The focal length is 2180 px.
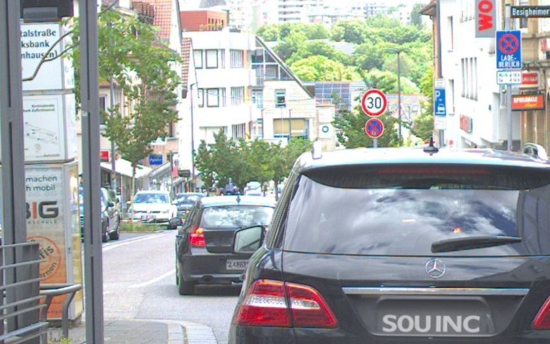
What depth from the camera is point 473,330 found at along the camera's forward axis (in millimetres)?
9578

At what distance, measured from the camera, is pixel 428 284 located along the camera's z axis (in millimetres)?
9570

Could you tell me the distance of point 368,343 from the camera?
9.63 m

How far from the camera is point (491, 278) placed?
960cm

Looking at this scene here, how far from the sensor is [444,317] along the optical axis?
31.5ft

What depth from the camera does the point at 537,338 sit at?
31.3ft

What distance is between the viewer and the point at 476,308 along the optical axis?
9601 millimetres
